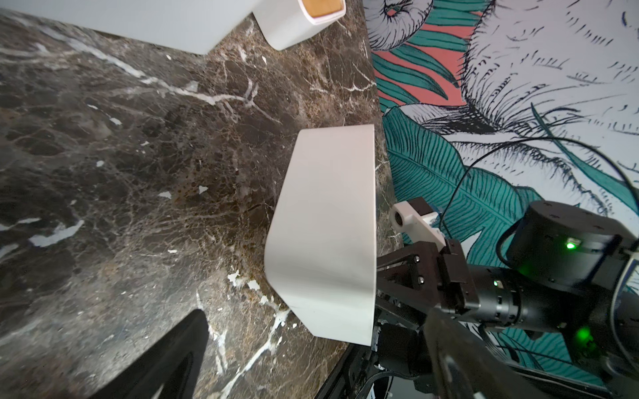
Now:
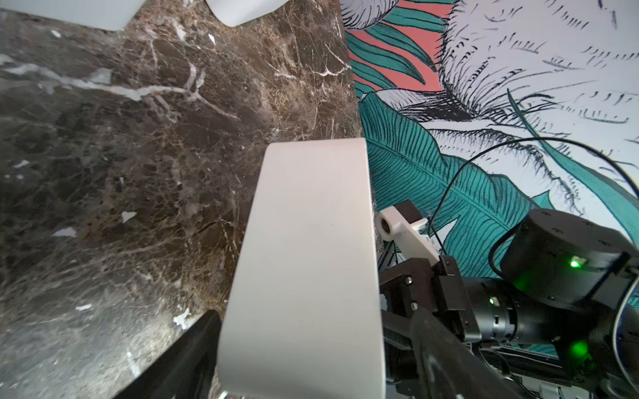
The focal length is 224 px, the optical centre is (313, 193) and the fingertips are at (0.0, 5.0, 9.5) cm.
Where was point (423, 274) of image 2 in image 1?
[430, 254]
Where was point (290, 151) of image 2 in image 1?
[315, 135]
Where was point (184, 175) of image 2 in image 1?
[240, 163]
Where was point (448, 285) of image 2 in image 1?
[451, 262]
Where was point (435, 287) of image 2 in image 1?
[440, 265]
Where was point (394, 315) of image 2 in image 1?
[401, 286]
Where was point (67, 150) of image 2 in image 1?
[169, 136]
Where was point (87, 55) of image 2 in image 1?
[185, 71]
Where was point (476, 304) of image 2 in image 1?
[480, 286]
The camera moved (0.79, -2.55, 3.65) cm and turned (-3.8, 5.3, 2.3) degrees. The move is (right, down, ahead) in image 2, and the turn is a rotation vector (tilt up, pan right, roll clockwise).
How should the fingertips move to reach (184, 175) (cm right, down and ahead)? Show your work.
Same point in image 1: (240, 163)
Lens distortion: small
With the camera's turn undone = (240, 163) rotated by (3.8, -5.3, -2.3) degrees = (214, 150)
Disparity in x = 214 - 184 = 30 px
Pixels from centre = 214 - 313 = -99 px
Depth = (focal length * move right - pixels from centre * move ahead) / disparity = (224 * 0.79 - (-99) * 3.65) / 30 = (176.96 - (-361.35)) / 30 = 538.31 / 30 = 17.9 cm
Right of the camera = (x - centre x) * depth / focal length = (184 - 313) * 17.9 / 224 = -10.3 cm
Down from the camera = (y - centre y) * depth / focal length = (175 - 193) * 17.9 / 224 = -1.4 cm
From the fingertips = (right, down, depth) - fingertips = (-10.3, -1.4, 17.9) - (0.0, 5.0, 9.5) = (-10.3, -6.4, 8.4) cm
Between the fingers? no
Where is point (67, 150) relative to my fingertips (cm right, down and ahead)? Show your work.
Same point in image 1: (169, 136)
Lens distortion: small
With the camera's turn undone = (169, 136) rotated by (3.8, -5.3, -2.3) degrees = (132, 122)
Disparity in x = 132 - 67 = 65 px
Pixels from centre = 132 - 313 = -181 px
Depth = (focal length * move right - pixels from centre * move ahead) / disparity = (224 * 0.79 - (-181) * 3.65) / 65 = (176.96 - (-660.65)) / 65 = 837.61 / 65 = 12.9 cm
Right of the camera ≈ -14.2 cm
Down from the camera ≈ -2.3 cm
From the fingertips = (right, down, depth) - fingertips = (-14.2, -2.3, 12.9) - (0.0, 5.0, 9.5) = (-14.2, -7.3, 3.4) cm
Between the fingers? no
